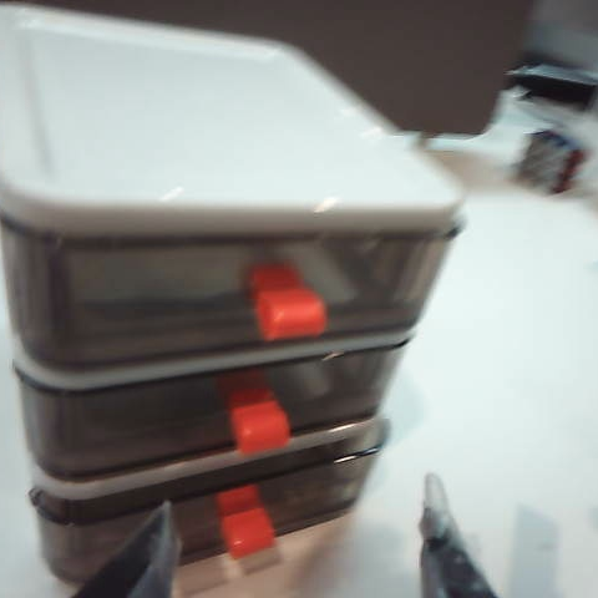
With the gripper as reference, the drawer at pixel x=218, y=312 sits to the left.
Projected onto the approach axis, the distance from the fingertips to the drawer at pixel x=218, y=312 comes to 7.8 centimetres.
